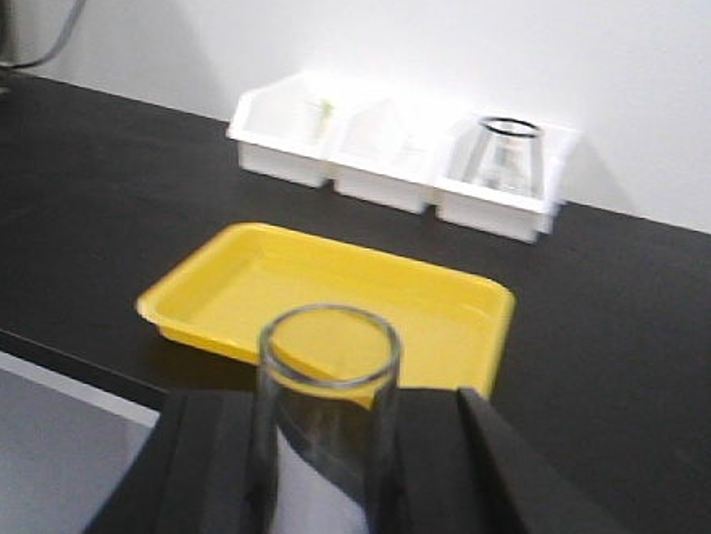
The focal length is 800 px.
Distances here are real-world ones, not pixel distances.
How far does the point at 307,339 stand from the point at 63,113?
1.346 meters

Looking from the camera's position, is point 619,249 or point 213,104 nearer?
point 619,249

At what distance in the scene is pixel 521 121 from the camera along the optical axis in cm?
115.0

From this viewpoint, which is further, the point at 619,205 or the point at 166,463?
the point at 619,205

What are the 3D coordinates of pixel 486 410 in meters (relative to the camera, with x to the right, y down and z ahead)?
(0.018, 0.019, 0.109)

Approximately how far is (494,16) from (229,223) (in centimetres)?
51.1

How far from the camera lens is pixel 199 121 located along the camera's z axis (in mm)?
1379

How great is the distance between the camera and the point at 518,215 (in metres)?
1.043

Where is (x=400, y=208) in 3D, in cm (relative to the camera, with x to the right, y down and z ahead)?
(6.3, -8.2, 111.5)

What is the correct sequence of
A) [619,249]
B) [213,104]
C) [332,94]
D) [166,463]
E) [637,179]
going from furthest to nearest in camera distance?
[213,104]
[332,94]
[637,179]
[619,249]
[166,463]

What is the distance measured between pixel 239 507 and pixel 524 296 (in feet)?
2.797

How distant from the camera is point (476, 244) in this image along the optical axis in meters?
1.037

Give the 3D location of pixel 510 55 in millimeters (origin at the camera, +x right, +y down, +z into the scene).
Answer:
(230, -316, 1186)

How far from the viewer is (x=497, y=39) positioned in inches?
46.61

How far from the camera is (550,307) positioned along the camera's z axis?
0.898 meters

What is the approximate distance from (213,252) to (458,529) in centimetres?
79.7

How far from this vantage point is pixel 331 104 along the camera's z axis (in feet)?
4.223

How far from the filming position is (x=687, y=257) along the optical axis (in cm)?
108.0

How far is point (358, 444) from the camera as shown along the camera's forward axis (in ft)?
0.321

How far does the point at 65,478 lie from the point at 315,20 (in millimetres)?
783

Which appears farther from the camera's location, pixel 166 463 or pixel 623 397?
pixel 623 397

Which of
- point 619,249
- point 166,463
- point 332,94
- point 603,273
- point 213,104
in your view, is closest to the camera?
point 166,463

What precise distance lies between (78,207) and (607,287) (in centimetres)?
65.9
